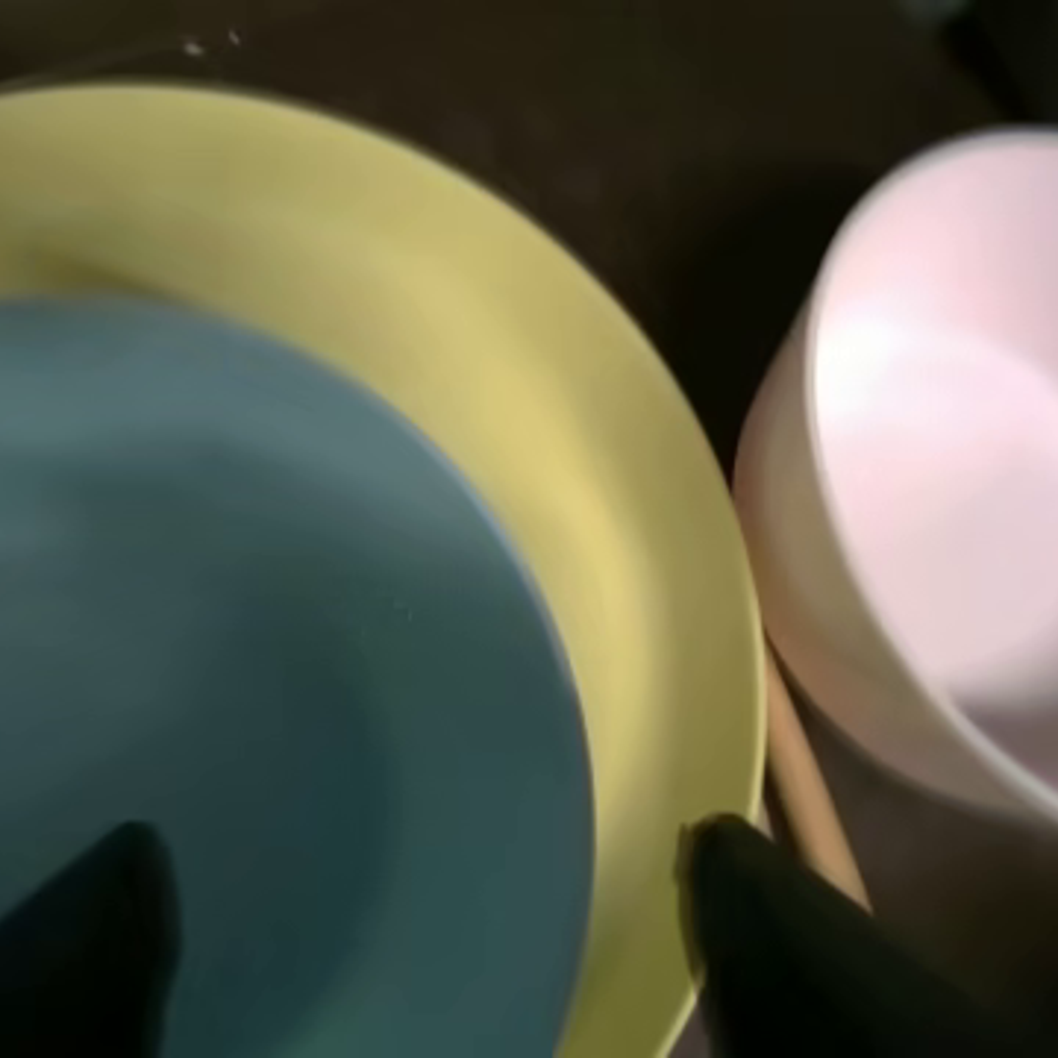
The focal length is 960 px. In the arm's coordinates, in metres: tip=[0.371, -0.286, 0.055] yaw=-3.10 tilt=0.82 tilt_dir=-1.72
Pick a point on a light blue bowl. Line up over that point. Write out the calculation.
Light blue bowl: pixel (42, 577)
Where the gripper would land: (339, 869)
Offset right in the picture ≈ -0.049 m
Offset up in the picture ≈ 0.043 m
Picture right, in the arm's axes = (cos(yaw), sin(yaw)) = (cos(-3.10), sin(-3.10)) = (-0.999, -0.042)
Picture up, in the arm's axes = (-sin(yaw), cos(yaw)) = (0.042, -0.999)
Move = offset right × picture right + offset up × picture up = -0.049 × (-0.999, -0.042) + 0.043 × (0.042, -0.999) = (0.051, -0.041) m
Target = tip + move = (0.371, -0.286) + (0.051, -0.041) = (0.422, -0.327) m
Distance to move = √(0.051² + (-0.041)²) = 0.065 m
Lined up to begin with (within 0.02 m)? 0.065 ≥ 0.02, so no
